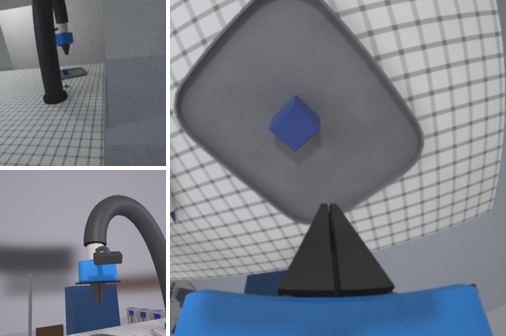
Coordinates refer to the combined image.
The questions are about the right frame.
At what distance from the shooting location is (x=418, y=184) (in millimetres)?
278

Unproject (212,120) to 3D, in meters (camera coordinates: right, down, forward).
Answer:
(-0.119, -0.046, 0.206)

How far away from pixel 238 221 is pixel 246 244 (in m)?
0.049

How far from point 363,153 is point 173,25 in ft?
0.732

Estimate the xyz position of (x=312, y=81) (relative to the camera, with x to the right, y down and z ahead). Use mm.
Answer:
(-21, -75, 199)

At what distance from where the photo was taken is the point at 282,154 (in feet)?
0.771

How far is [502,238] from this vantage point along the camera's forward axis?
6.051 feet

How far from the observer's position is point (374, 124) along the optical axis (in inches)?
8.95

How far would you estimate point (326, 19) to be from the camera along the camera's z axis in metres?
0.170

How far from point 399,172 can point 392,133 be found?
45 millimetres

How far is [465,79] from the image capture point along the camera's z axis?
0.212m

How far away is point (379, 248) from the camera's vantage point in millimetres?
338

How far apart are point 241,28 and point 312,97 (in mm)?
88

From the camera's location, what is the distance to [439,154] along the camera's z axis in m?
0.258
